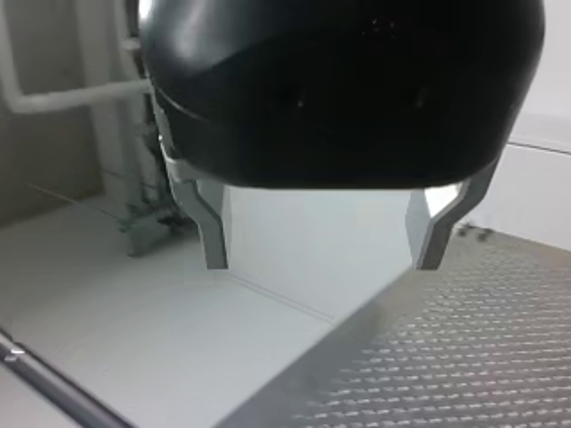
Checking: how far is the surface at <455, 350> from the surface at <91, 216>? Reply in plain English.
As the crow flies, the surface at <455, 350> to the surface at <91, 216> is 240 cm.
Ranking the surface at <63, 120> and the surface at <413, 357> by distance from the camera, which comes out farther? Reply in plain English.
In terms of distance to the camera, between the surface at <63, 120> and the surface at <413, 357> the larger belongs to the surface at <63, 120>.
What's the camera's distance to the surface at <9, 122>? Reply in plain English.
The estimated depth of the surface at <9, 122> from the camera is 250 cm.
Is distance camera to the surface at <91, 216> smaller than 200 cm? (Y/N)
N
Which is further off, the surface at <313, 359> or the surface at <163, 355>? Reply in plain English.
Of the pair the surface at <313, 359> and the surface at <163, 355>, the one farther out is the surface at <163, 355>.
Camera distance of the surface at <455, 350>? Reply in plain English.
The surface at <455, 350> sits 56 cm from the camera.
